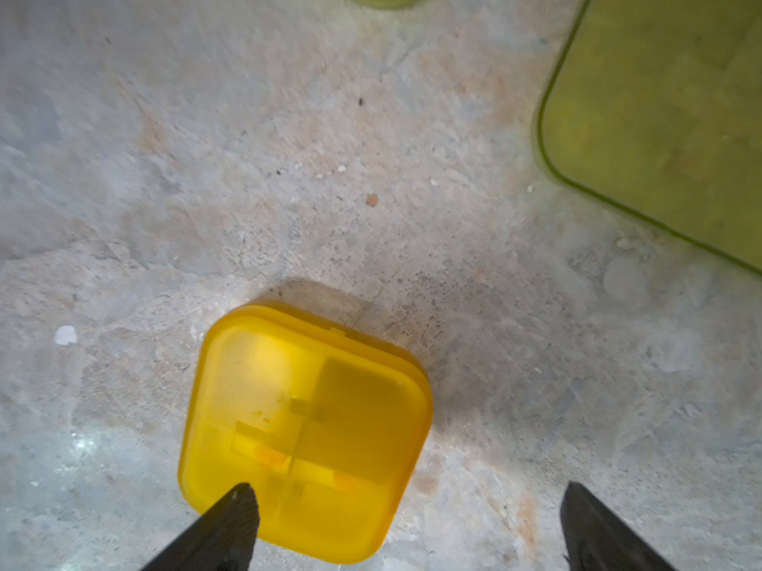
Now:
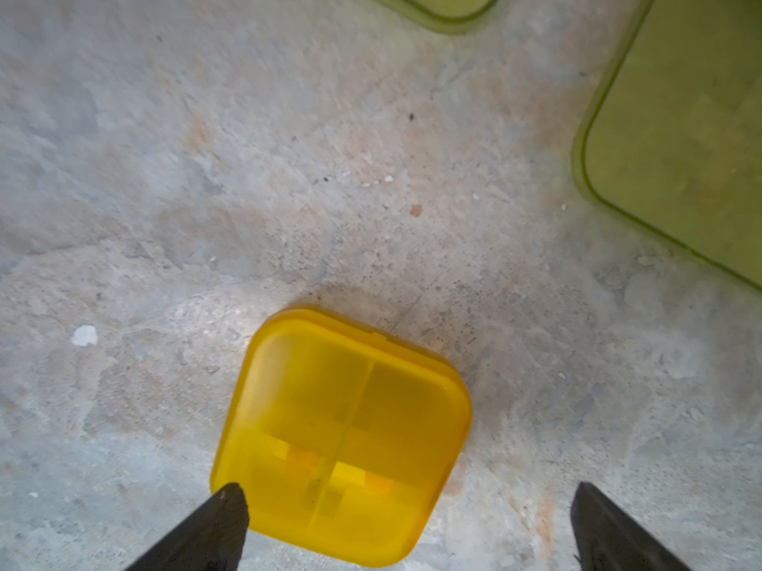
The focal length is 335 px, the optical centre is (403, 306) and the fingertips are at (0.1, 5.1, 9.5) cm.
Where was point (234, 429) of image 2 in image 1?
[195, 424]
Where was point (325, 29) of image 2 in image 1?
[267, 17]
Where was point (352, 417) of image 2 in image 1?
[308, 413]
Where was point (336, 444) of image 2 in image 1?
[295, 440]
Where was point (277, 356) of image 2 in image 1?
[232, 352]
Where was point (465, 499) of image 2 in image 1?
[441, 497]
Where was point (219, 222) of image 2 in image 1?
[178, 221]
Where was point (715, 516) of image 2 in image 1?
[718, 522]
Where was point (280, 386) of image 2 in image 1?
[236, 382]
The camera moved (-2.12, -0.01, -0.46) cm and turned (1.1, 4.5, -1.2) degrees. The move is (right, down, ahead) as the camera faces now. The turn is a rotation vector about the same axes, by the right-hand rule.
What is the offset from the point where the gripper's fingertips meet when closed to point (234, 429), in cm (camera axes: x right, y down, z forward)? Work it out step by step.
Match in image 1: (195, 424)
Lens distortion: small
With the camera's turn undone = (195, 424) rotated by (-1.1, -4.5, 1.2) degrees = (152, 433)
Parallax in x = 152 - 234 = -82 px
Pixels from centre = 152 - 403 = -251 px
Depth = (focal length * move right - pixels from centre * move ahead) / parallax = (335 * (-2.12) - (-251) * (-0.46)) / (-82) = (-710.2 - 115.46) / (-82) = -825.66 / (-82) = 10.1 cm
Right of the camera ~ -5.1 cm
Down from the camera ~ 3.5 cm
Offset = (right, down, depth) - fingertips = (-5.1, 3.5, 10.1) - (0.1, 5.1, 9.5) = (-5.2, -1.6, 0.6) cm
Between the fingers? no
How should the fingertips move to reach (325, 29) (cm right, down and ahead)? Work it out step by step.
Match in image 1: (267, 17)
Lens distortion: small
With the camera's turn undone = (267, 17) rotated by (-1.1, -4.5, 1.2) degrees = (244, 15)
Parallax in x = 244 - 325 = -81 px
Pixels from centre = 244 - 403 = -159 px
Depth = (focal length * move right - pixels from centre * move ahead) / parallax = (335 * (-2.12) - (-159) * (-0.46)) / (-81) = (-710.2 - 73.14) / (-81) = -783.34 / (-81) = 9.7 cm
Right of the camera ~ -2.2 cm
Down from the camera ~ -7.5 cm
Offset = (right, down, depth) - fingertips = (-2.2, -7.5, 9.7) - (0.1, 5.1, 9.5) = (-2.3, -12.6, 0.2) cm
Between the fingers? no
